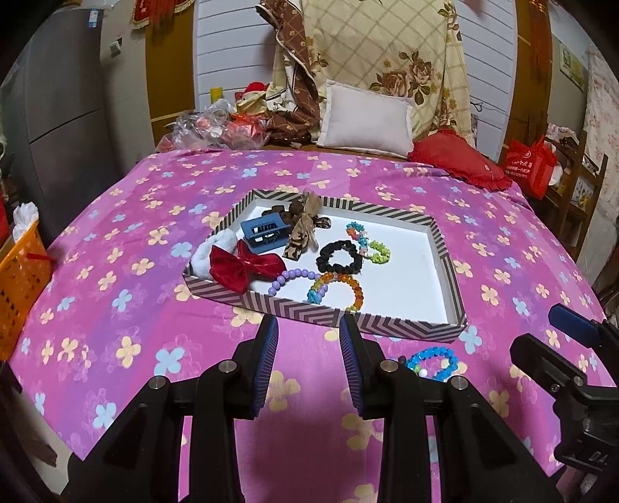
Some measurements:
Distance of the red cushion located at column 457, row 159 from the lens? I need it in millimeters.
681 millimeters
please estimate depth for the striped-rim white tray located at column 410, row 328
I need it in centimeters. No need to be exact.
22 centimeters
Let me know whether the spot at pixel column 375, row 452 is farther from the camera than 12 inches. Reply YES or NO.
NO
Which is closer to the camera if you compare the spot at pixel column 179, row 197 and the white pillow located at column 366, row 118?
the spot at pixel column 179, row 197
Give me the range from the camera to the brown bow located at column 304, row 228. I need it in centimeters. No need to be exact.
33 centimeters
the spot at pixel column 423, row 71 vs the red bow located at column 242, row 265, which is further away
the spot at pixel column 423, row 71
